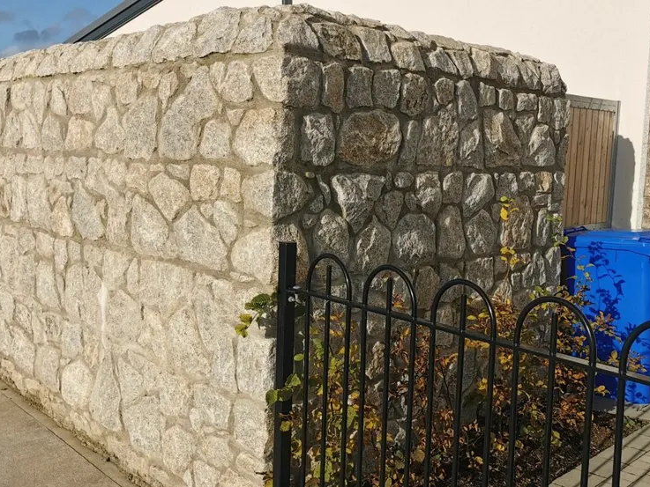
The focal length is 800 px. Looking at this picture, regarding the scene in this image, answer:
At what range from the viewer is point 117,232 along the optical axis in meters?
3.96

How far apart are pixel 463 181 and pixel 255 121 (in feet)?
4.40

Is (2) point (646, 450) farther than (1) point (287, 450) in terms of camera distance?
Yes

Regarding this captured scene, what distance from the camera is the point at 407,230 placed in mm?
3673

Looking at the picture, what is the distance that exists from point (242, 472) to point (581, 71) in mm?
4303

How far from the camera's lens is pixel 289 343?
311 centimetres

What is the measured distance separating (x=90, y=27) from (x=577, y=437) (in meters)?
9.90

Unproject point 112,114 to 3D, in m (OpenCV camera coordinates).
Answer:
(-1.05, -0.64, 3.92)

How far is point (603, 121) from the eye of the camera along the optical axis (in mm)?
5706

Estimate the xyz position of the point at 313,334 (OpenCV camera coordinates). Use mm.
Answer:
(-48, 374, 3281)

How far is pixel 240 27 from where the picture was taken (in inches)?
124

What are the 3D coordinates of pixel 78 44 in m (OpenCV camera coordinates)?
(-1.34, -1.09, 4.32)

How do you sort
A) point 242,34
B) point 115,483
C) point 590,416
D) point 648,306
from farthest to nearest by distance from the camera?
point 648,306 → point 115,483 → point 242,34 → point 590,416

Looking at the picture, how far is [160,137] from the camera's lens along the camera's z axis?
358cm

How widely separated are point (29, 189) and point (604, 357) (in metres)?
3.65

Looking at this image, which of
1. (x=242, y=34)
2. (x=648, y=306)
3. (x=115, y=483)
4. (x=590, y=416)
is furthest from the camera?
(x=648, y=306)

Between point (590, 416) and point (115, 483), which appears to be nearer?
point (590, 416)

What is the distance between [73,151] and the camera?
4309 mm

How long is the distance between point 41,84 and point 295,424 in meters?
2.63

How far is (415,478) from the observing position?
3.61m

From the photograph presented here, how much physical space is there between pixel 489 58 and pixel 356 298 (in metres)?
1.53

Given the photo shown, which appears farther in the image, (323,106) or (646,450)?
(646,450)

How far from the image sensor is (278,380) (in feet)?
10.2
